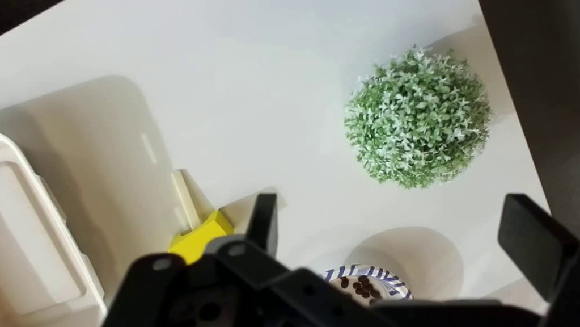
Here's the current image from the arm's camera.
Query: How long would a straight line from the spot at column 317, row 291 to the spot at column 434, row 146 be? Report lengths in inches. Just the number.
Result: 12
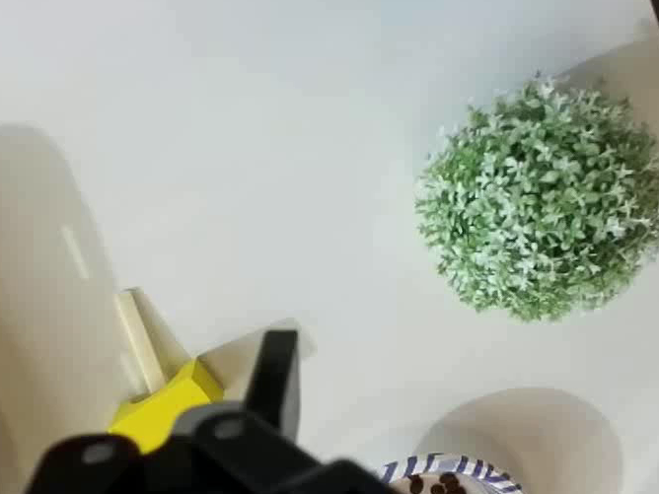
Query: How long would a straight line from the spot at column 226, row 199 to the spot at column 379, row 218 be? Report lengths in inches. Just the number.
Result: 4
